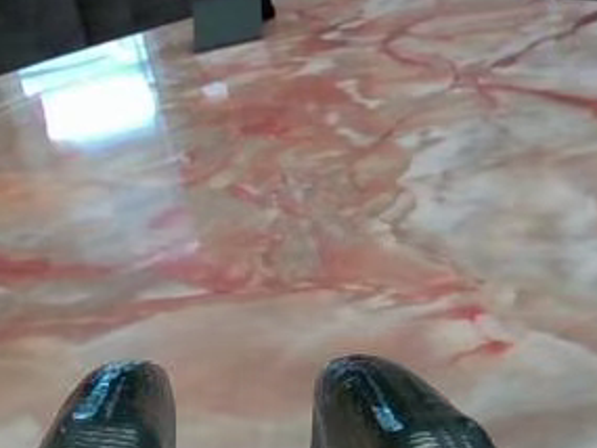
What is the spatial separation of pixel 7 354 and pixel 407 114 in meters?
0.28

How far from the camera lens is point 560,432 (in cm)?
23.1

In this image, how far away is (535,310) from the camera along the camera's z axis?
0.29m

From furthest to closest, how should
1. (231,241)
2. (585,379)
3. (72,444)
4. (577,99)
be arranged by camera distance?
(577,99), (231,241), (585,379), (72,444)

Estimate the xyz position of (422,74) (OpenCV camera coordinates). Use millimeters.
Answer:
(76, -95, 576)

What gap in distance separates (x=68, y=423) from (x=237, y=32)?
757mm

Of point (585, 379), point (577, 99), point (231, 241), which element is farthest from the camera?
point (577, 99)

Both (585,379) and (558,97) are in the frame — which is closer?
(585,379)

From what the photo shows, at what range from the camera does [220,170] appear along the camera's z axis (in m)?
0.48

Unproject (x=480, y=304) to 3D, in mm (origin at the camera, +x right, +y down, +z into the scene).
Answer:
(60, 28, 297)

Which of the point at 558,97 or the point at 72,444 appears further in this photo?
the point at 558,97

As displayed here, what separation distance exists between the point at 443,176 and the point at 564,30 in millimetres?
242

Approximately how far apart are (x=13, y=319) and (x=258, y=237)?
0.12 metres

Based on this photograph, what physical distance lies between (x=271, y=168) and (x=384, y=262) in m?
0.14

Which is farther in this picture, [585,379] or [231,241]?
[231,241]

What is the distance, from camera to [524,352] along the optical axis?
0.873ft

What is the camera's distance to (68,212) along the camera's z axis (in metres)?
0.47

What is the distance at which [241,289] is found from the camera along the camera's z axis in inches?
13.46

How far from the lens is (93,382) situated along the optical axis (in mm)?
86

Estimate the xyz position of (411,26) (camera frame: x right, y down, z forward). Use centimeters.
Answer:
(8.5, -15.5, 71.0)

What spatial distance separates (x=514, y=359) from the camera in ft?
0.87

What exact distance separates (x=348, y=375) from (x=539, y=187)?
0.985 feet

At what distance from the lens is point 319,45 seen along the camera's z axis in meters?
0.73
